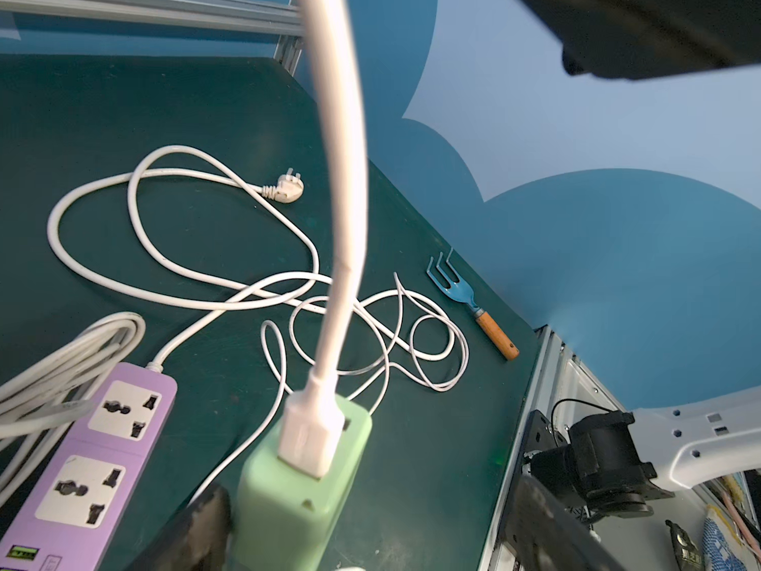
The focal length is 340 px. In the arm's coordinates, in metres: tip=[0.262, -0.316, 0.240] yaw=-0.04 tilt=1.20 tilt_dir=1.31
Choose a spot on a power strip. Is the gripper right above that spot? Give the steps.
Power strip: at (100, 467)
Spot straight below the gripper: (216, 547)
Gap right in the picture ≈ -0.085 m
Gap up in the picture ≈ 0.035 m
Picture right, in the arm's axes = (cos(yaw), sin(yaw)) = (cos(-0.04), sin(-0.04)) = (0.999, -0.040)
Picture up, in the arm's axes = (-sin(yaw), cos(yaw)) = (0.040, 0.999)
Move = gap right × picture right + gap up × picture up = -0.085 × (0.999, -0.040) + 0.035 × (0.040, 0.999) = (-0.084, 0.038) m
Goal = tip + move = (0.262, -0.316) + (-0.084, 0.038) = (0.178, -0.278) m
Length of the move = √((-0.084)² + 0.038²) = 0.092 m
Lined up (within 0.02 m)? 0.092 ≥ 0.02, so no
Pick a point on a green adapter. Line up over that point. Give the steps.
Green adapter: at (290, 493)
Spot straight below the gripper: (216, 547)
Gap right in the picture ≈ -0.025 m (as if seen from straight overhead; perspective puts the point's pixel right of the landing spot)
Gap up in the picture ≈ -0.005 m (as if seen from straight overhead; perspective puts the point's pixel above the landing spot)
Picture right, in the arm's axes = (cos(yaw), sin(yaw)) = (cos(-0.04), sin(-0.04)) = (0.999, -0.040)
Picture up, in the arm's axes = (-sin(yaw), cos(yaw)) = (0.040, 0.999)
Move = gap right × picture right + gap up × picture up = -0.025 × (0.999, -0.040) + (-0.005) × (0.040, 0.999) = (-0.025, -0.004) m
Goal = tip + move = (0.262, -0.316) + (-0.025, -0.004) = (0.237, -0.320) m
Length of the move = √((-0.025)² + (-0.004)²) = 0.025 m
Lined up to begin with (within 0.02 m)? 0.025 ≥ 0.02, so no
